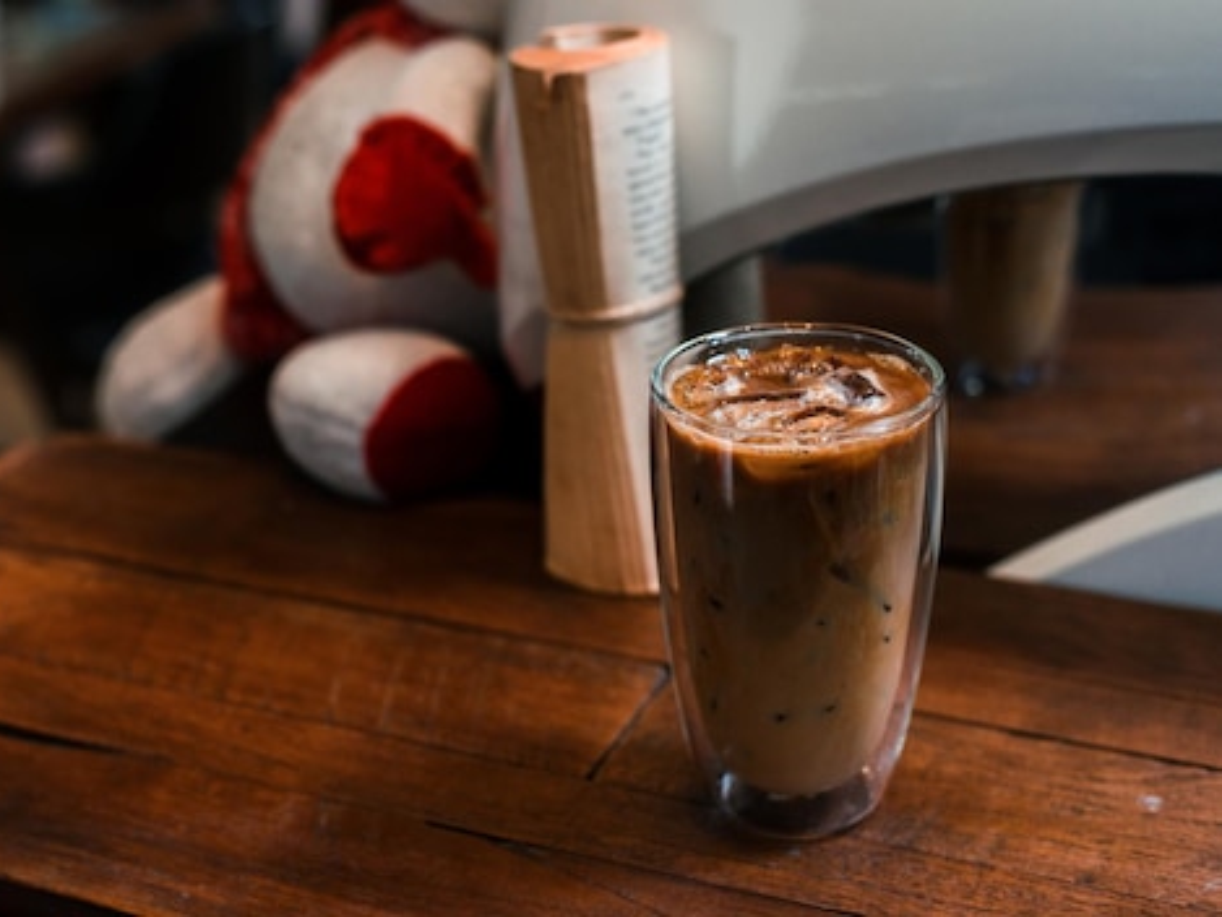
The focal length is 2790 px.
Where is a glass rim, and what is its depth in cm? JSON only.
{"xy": [801, 329], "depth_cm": 84.0}
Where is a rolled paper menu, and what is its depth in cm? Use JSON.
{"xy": [603, 285], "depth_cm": 93.1}
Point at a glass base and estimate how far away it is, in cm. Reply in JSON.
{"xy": [798, 808], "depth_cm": 82.8}
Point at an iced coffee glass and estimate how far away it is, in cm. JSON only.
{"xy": [798, 561], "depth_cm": 79.2}
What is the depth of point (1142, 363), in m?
1.074
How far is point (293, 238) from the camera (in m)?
1.108
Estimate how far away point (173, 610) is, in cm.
96.7
